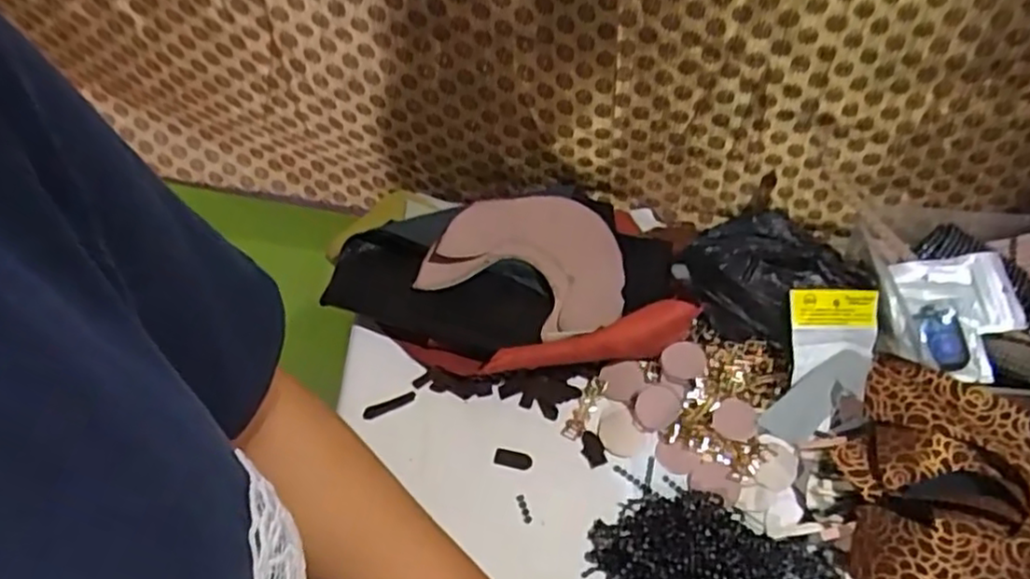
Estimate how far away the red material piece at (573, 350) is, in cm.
54.9
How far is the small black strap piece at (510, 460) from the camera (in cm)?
51.6
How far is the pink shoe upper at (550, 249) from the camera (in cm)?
61.0
